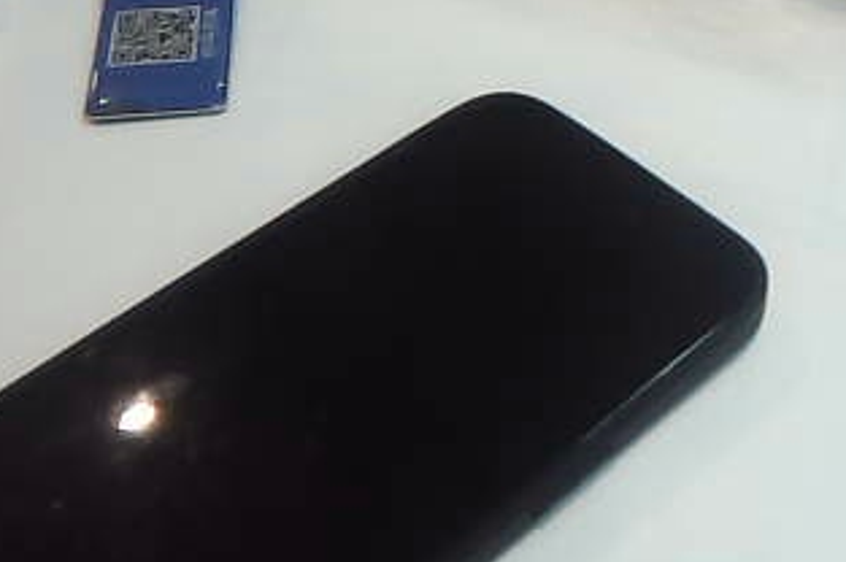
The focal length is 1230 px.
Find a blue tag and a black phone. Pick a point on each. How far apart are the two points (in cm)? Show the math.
Blue tag: at (163, 55), depth ≈ 27.7 cm
Black phone: at (198, 517), depth ≈ 19.1 cm
Gap in the image plane ≈ 9.6 cm
Depth gap = 27.7 − 19.1 = 8.6 cm
Straight-line distance = √(gap in the image plane² + depth gap²) = √(9.6² + 8.6²) = 12.9 cm
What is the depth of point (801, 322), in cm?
22.7
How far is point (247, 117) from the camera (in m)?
0.27
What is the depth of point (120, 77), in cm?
27.3
